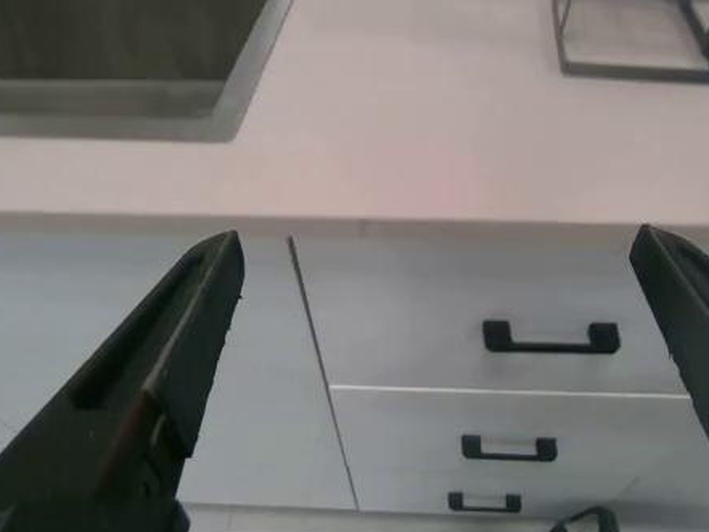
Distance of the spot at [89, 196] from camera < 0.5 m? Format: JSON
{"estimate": true}
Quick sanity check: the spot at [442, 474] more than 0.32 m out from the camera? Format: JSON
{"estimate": true}
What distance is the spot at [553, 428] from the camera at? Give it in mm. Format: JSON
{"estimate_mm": 541}
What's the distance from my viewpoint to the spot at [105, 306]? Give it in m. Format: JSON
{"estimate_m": 0.409}
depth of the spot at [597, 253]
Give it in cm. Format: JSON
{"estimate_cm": 31.6}
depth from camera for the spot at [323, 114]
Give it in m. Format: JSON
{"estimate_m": 0.370}
